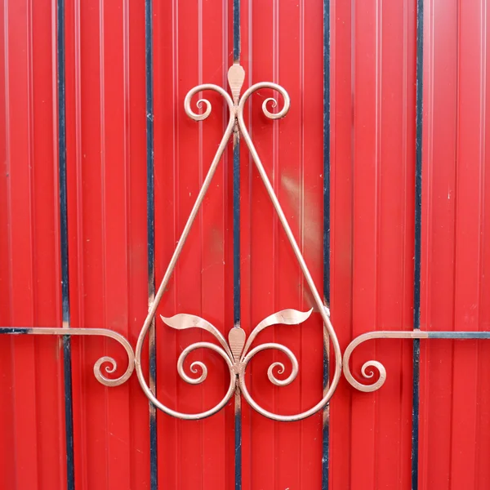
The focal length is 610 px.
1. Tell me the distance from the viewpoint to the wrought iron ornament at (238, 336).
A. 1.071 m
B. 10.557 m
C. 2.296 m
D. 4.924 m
A. 1.071 m
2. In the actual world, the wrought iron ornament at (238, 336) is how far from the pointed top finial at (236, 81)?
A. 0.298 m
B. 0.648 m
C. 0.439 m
C. 0.439 m
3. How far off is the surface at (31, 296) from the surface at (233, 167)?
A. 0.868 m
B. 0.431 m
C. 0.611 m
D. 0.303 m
B. 0.431 m
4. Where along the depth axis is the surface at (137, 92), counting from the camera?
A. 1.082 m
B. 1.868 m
A. 1.082 m
